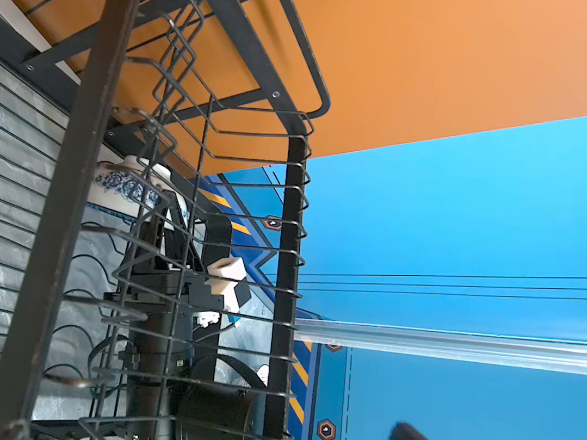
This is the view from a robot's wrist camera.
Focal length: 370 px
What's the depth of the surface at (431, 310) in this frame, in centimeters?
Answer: 82.0 cm
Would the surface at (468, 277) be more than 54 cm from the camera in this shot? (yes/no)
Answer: yes
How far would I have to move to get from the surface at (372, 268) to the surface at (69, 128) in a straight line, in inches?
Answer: 25.0 in
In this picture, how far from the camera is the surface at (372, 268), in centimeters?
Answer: 71.6 cm
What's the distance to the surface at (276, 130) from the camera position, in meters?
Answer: 0.452 m
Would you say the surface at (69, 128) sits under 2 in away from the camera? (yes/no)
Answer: no
